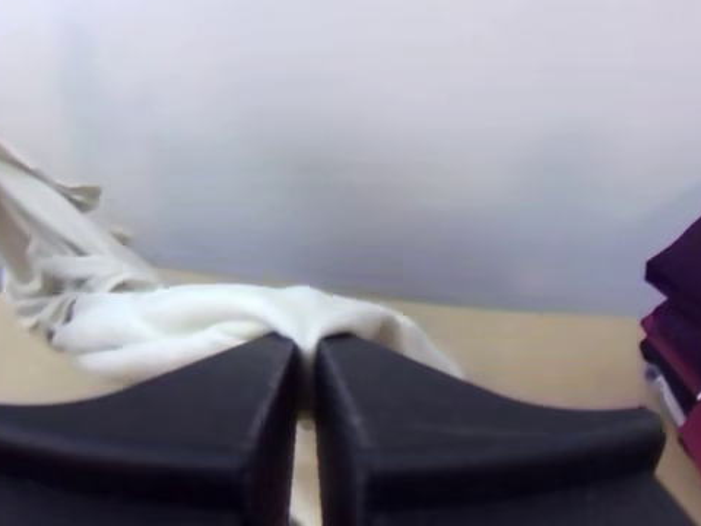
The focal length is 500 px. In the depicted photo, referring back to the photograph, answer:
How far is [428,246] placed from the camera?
54.6cm

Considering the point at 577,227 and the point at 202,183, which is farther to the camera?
the point at 202,183

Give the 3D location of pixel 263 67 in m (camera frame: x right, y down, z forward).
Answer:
(-0.088, -0.199, 0.482)

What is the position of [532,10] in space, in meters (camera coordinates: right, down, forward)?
(0.157, -0.205, 0.363)

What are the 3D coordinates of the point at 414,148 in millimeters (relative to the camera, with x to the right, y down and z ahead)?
(64, -112, 484)

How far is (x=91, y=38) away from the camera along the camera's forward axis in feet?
1.71

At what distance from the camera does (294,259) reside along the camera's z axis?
0.63 metres

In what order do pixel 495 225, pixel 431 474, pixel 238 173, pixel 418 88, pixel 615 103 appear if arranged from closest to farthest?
pixel 431 474
pixel 615 103
pixel 418 88
pixel 495 225
pixel 238 173

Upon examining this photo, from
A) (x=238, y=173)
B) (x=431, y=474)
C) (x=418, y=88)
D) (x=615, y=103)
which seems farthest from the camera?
(x=238, y=173)

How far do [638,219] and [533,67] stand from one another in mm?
185

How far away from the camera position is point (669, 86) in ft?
1.17

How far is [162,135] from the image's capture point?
58.5cm

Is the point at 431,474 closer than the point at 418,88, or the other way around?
the point at 431,474

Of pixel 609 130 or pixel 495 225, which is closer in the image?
pixel 609 130

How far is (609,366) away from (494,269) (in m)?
0.18

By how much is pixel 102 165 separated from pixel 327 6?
1.414 feet

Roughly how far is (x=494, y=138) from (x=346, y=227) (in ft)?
0.66

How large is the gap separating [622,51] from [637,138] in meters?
0.08

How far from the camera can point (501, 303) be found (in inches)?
21.89

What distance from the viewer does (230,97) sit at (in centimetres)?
51.8

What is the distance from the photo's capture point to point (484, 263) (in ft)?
1.75

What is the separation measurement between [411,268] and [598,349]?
0.23m

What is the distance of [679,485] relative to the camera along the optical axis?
29.3cm
